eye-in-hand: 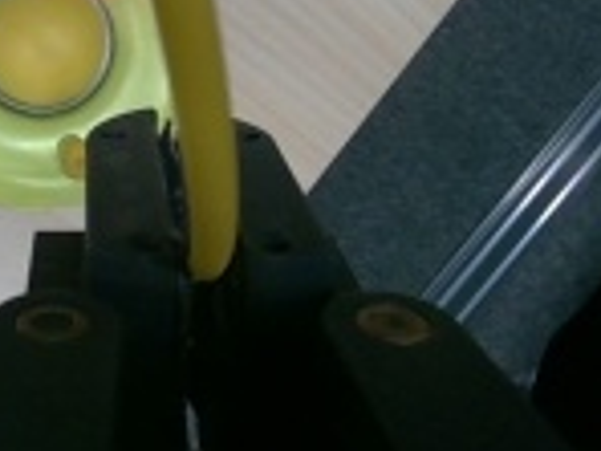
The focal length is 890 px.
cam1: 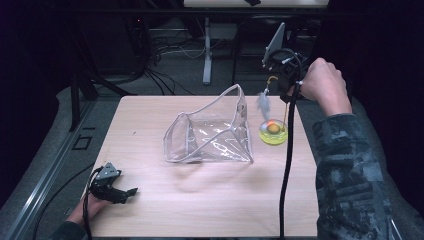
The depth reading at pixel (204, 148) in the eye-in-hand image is 7.6 cm.
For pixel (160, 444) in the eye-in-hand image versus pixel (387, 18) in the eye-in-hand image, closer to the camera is pixel (160, 444) in the eye-in-hand image.
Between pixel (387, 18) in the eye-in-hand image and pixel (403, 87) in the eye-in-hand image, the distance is 77.1 cm.
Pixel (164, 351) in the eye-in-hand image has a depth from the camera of 8.2 cm.
